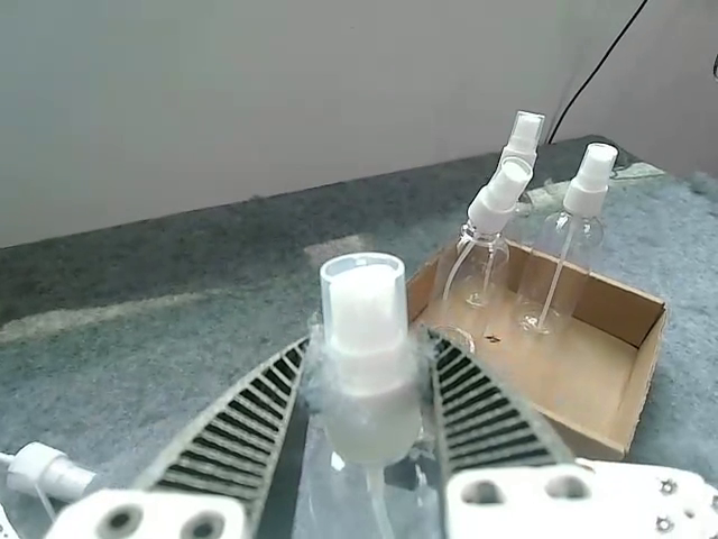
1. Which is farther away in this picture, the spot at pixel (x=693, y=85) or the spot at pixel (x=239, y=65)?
The spot at pixel (x=693, y=85).
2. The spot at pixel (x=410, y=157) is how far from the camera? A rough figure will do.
26 inches.
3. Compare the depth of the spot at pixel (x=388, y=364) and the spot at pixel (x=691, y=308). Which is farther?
The spot at pixel (x=691, y=308).
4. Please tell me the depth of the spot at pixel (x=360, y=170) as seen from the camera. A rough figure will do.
25 inches.
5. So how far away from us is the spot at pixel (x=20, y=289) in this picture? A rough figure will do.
18 inches.
